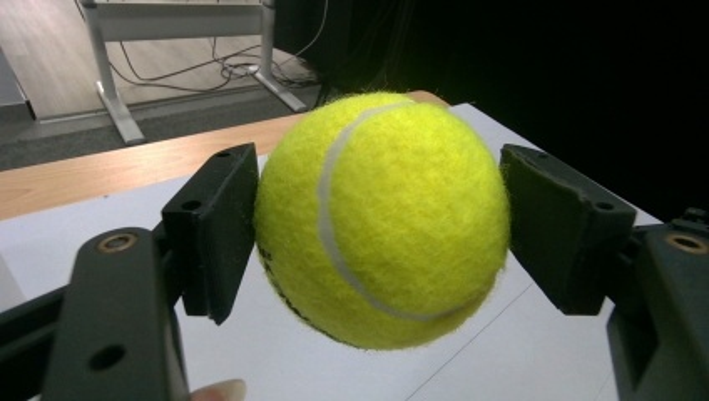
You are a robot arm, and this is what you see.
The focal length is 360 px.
depth to the fuzzy yellow-green tennis ball at (380, 219): 0.079 meters
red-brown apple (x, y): Not found
